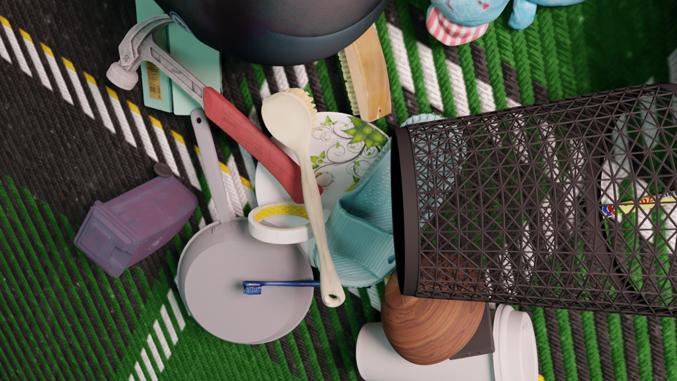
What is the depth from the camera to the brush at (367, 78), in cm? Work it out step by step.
Edges: (357, 39), (376, 120)
True span parallel to the image plane ≈ 10.0 cm
Span in the image = √((376 − 357)² + (120 − 39)²) = 83 px
Focal length ≈ 490 px
Distance = focal length × true span / span in the image = 490 × 10.0 / 83 = 59.0 cm
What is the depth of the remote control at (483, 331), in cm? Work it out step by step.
Edges: (488, 302), (451, 359)
True span parallel to the image plane ≈ 8.5 cm
Span in the image = √((488 − 451)² + (359 − 302)²) = 68 px
Distance = focal length × true span / span in the image = 490 × 8.5 / 68 = 61.2 cm
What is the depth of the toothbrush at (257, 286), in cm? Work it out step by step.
Edges: (243, 287), (319, 287)
True span parallel to the image plane ≈ 10.5 cm
Span in the image = 319 − 243 = 76 px
Distance = focal length × true span / span in the image = 490 × 10.5 / 76 = 67.7 cm
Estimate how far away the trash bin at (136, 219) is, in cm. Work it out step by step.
Edges: (85, 254), (184, 185)
True span parallel to the image plane ≈ 17.4 cm
Span in the image = √((184 − 85)² + (254 − 185)²) = 121 px
Distance = focal length × true span / span in the image = 490 × 17.4 / 121 = 70.5 cm
